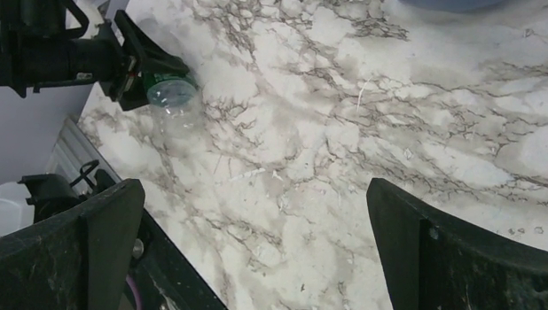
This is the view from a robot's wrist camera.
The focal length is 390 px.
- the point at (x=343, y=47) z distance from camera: 0.431 metres
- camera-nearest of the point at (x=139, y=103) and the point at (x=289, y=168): the point at (x=289, y=168)
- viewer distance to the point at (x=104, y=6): 0.536 metres
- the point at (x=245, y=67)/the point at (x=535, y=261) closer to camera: the point at (x=535, y=261)
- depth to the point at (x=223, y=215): 0.508 metres
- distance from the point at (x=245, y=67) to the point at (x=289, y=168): 0.158 metres
